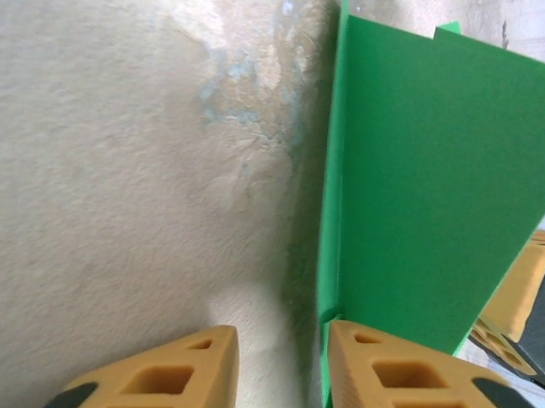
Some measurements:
> pixel (333, 9) further than 5 cm from cam
a) No
b) Yes
b) Yes
> What's the z-distance of pixel (147, 347) from the camera?
a) 8.3 cm
b) 14.4 cm
a) 8.3 cm
> Out of pixel (283, 337) and pixel (233, 279), which is closer in?
a) pixel (283, 337)
b) pixel (233, 279)
b) pixel (233, 279)
> Are the camera and pixel (223, 289) separated by more than 4 cm?
a) Yes
b) No
a) Yes
